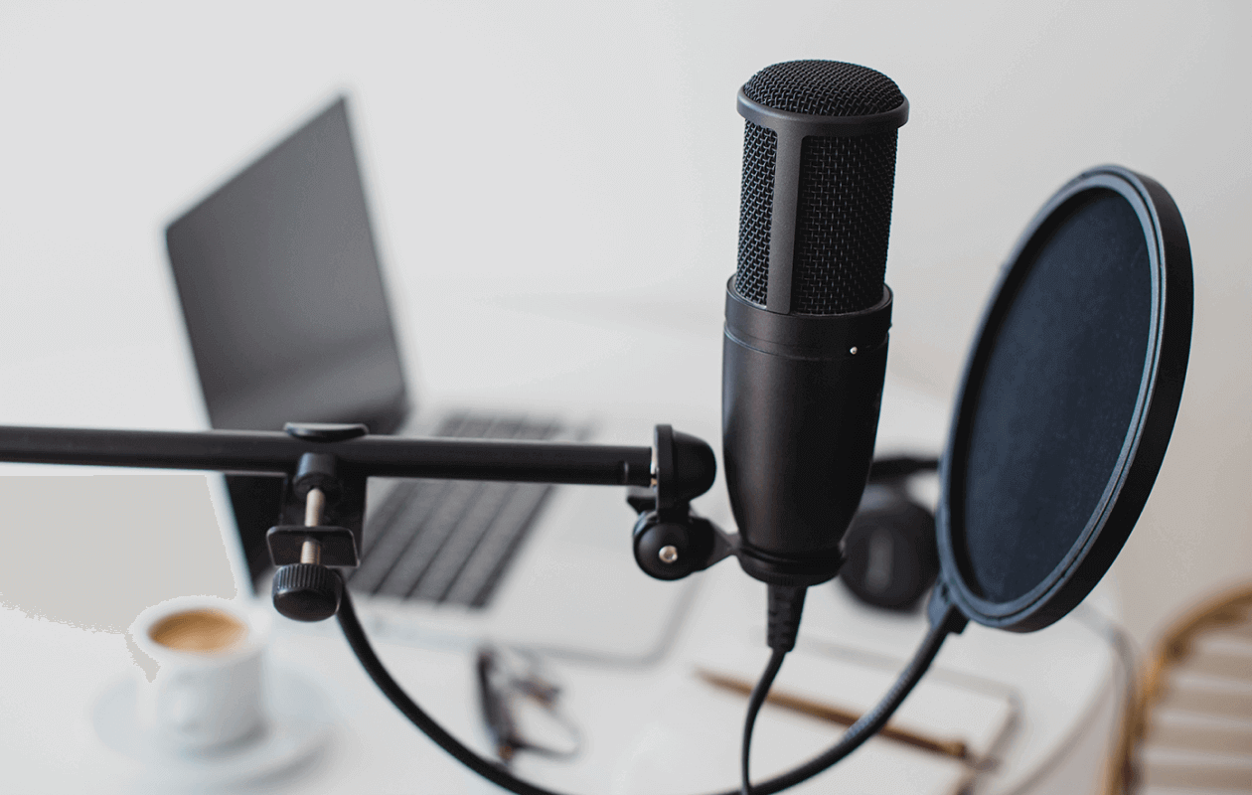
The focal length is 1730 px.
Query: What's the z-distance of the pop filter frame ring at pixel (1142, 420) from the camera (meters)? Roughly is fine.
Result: Maybe 0.52 meters.
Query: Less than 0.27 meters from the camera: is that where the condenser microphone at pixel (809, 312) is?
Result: no
